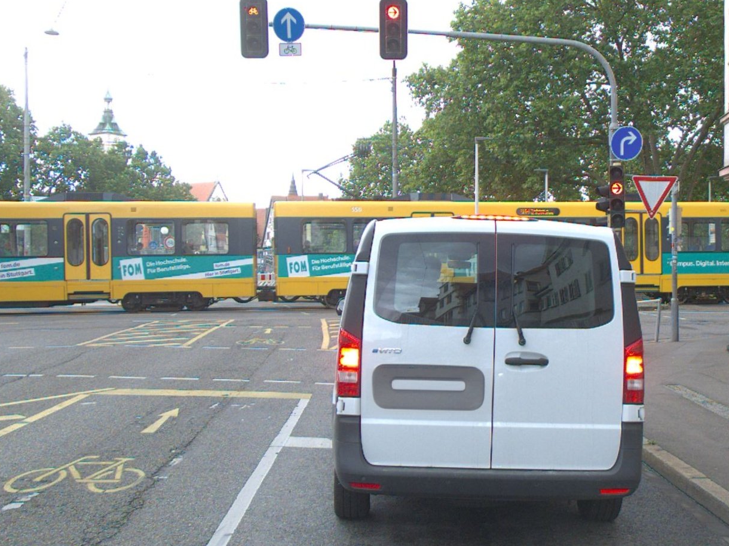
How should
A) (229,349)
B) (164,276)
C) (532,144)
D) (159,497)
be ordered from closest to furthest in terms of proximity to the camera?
(159,497), (229,349), (164,276), (532,144)

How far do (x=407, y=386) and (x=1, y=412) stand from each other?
260 inches

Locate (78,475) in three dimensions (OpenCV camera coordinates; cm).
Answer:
(-216, 147, 749)

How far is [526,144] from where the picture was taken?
4168 cm

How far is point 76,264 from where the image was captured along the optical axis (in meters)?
31.4

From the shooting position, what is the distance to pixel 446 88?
44971 mm

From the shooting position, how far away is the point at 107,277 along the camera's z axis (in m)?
31.5

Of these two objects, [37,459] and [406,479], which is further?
[37,459]

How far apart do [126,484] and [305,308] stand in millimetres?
26994

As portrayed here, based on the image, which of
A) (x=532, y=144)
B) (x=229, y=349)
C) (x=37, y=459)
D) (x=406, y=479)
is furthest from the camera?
(x=532, y=144)

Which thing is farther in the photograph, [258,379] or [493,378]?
[258,379]

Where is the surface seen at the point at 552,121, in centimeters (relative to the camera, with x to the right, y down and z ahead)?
(808, -623, 4114)

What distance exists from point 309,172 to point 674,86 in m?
18.7

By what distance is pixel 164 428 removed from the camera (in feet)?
31.7

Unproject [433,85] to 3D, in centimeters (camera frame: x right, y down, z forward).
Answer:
(329, -851, 4588)

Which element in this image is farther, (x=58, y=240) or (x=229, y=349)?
(x=58, y=240)

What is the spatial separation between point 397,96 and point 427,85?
157cm

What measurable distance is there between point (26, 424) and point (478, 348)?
592cm

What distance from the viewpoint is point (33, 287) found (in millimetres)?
31240

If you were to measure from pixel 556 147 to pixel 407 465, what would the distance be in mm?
37798

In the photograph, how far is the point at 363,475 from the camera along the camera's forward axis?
5372 mm

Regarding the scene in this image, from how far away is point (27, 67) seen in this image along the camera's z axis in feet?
155

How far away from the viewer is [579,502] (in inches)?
211
